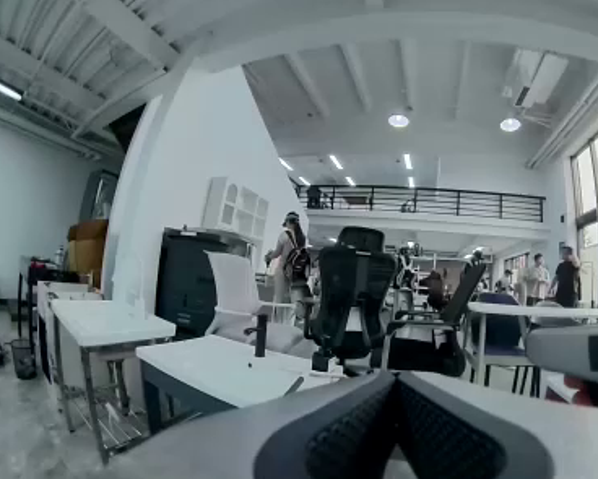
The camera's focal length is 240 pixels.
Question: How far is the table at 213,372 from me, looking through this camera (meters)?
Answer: Around 0.807 m.

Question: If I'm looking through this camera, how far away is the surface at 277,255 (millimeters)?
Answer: Around 3060 mm.

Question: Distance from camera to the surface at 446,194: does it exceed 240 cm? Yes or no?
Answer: Yes.

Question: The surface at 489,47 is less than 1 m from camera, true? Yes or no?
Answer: No.

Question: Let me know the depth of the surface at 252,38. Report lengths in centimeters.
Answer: Around 153.5 cm.

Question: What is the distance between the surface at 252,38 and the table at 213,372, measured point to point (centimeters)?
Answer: Around 197.6 cm.

